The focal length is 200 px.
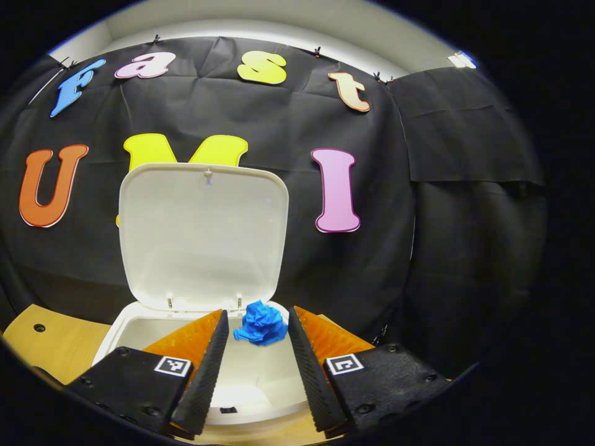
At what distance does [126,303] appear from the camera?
0.309 metres

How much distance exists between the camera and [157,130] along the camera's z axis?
364 mm

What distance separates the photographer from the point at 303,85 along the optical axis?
22.99 inches

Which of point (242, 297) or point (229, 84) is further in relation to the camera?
point (229, 84)

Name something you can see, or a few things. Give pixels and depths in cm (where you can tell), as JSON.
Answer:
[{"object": "blue crumpled paper", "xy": [261, 323]}, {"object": "white bin", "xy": [117, 331], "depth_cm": 10.1}]

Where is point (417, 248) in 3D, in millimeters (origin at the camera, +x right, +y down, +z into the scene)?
(474, 104, 667)

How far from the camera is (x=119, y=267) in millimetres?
310

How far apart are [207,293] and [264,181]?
0.541ft

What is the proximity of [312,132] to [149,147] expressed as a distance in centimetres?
50.4

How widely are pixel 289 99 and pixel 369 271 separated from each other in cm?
72.4

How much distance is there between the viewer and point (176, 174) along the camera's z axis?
16.4cm

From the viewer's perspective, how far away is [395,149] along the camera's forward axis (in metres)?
0.727

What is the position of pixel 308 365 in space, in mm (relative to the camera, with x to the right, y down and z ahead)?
(9, 71, 67)

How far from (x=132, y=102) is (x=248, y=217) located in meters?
0.566

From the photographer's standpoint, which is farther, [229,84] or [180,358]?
[229,84]

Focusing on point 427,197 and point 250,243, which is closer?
point 250,243

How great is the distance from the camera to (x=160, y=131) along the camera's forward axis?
1.209 feet

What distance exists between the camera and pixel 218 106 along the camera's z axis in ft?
1.480
